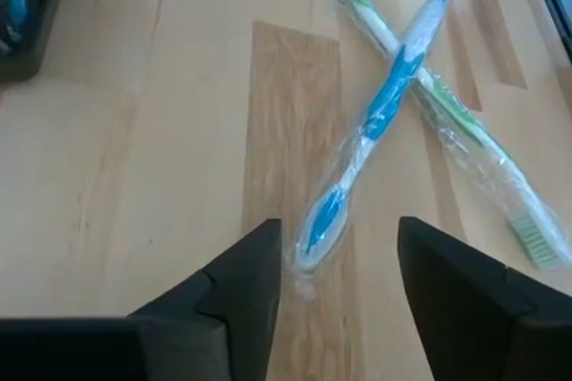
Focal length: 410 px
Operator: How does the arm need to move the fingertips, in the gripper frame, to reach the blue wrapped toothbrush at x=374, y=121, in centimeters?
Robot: 2 cm to the right, 1 cm up and 8 cm forward
